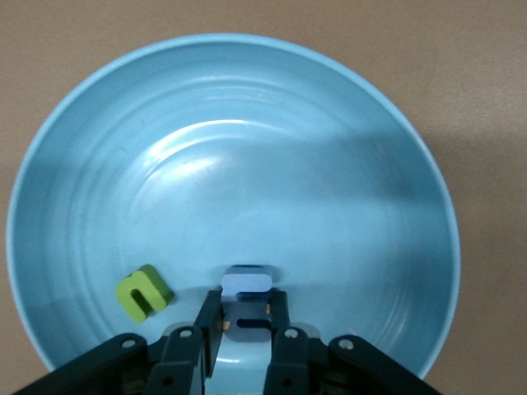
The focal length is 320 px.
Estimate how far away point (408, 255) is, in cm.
14.6
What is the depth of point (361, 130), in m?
0.137
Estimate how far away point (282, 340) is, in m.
0.114
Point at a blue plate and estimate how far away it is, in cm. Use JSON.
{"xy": [209, 152], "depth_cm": 15.3}
